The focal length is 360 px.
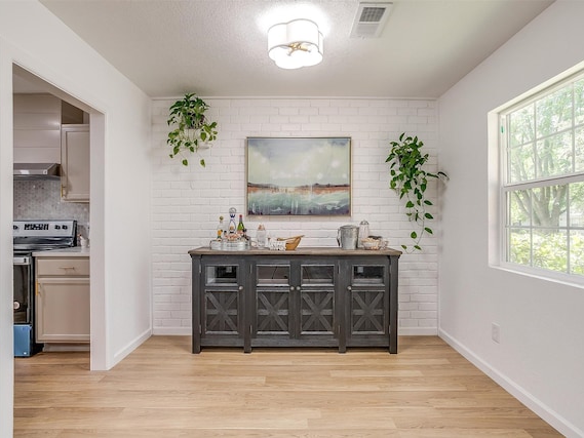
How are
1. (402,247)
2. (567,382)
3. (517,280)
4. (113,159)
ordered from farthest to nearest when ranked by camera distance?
(402,247), (113,159), (517,280), (567,382)

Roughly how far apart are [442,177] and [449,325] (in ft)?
4.80

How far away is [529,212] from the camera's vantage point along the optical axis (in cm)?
250

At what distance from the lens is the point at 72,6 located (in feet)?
7.20

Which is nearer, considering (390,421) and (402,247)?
(390,421)

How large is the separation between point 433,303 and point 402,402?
164cm

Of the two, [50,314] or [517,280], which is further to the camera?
[50,314]

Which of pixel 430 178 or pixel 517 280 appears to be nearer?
pixel 517 280

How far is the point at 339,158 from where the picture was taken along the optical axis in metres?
3.78

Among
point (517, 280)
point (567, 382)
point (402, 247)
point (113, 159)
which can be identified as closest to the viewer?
point (567, 382)

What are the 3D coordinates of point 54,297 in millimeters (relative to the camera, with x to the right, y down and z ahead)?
(-2103, 701, 3252)

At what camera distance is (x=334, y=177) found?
3776 mm

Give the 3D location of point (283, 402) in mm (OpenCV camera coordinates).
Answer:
(-54, 1218, 2419)

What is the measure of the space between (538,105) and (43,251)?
4059 millimetres

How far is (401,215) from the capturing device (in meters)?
3.81

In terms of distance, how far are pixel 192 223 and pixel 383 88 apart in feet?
7.72

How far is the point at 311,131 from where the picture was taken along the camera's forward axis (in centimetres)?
379

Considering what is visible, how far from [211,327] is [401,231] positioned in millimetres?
2126

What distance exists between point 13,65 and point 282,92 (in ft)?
7.30

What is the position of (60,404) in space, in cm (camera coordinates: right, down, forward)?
(-152, 122, 241)

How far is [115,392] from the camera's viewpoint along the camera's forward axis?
8.44 feet

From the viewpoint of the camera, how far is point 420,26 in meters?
2.37

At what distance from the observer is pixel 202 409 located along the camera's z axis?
233 centimetres
